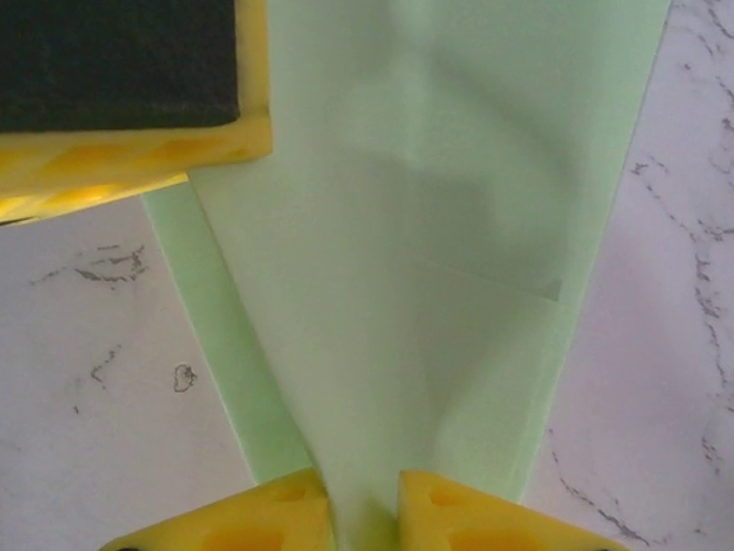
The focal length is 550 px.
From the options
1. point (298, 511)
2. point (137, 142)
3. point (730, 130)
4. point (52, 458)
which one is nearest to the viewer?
point (137, 142)

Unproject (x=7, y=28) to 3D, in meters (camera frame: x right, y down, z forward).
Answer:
(-0.022, -0.015, 0.034)

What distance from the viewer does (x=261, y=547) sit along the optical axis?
2.77 inches

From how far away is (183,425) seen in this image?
0.100 metres

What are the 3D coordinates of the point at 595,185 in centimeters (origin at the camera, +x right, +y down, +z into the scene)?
(4.7, -1.9, 11.4)

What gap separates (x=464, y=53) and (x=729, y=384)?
0.085 m

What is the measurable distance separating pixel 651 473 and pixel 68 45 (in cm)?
11.1

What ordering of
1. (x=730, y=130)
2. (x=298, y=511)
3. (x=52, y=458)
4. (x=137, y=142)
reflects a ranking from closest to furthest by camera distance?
(x=137, y=142) → (x=298, y=511) → (x=52, y=458) → (x=730, y=130)

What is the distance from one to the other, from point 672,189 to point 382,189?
0.061 metres

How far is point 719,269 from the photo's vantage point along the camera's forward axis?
0.364ft

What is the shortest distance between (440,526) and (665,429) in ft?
0.191

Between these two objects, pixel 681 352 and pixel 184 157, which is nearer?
pixel 184 157

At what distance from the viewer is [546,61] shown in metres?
0.118

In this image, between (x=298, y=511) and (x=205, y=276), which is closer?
(x=298, y=511)

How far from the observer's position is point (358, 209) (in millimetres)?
111

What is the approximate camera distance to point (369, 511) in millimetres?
89

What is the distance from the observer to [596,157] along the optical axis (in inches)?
4.53

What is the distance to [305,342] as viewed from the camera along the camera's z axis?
0.106m

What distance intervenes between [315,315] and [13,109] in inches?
2.98

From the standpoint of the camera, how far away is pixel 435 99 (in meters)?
0.114

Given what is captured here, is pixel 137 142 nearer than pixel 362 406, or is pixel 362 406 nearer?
pixel 137 142

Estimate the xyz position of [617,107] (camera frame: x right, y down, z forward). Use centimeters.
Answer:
(5.4, -3.6, 11.8)
